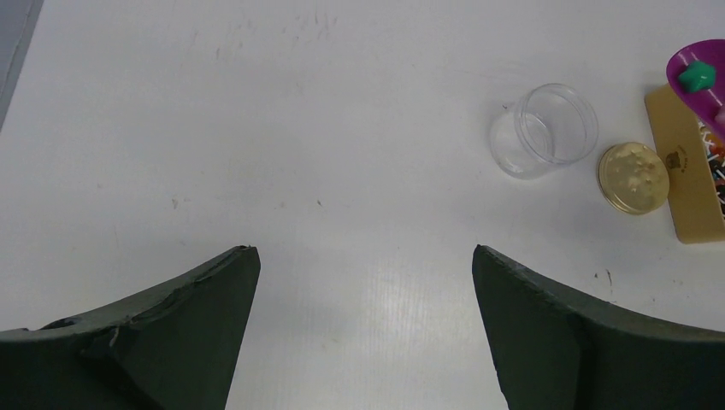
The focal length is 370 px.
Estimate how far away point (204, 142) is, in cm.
35.8
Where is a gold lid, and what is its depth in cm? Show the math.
Location: (633, 171)
Edges: (621, 144), (644, 213)
Size in pixels = √((644 - 621)² + (213 - 144)²) = 73 px
Physical size ≈ 8.1 cm
Depth = focal length × physical size / size in pixels = 370 × 8.1 / 73 = 41.1 cm
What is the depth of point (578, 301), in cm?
8.8
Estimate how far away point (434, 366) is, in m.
0.348
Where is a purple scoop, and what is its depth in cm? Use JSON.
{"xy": [705, 51], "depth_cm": 27.2}
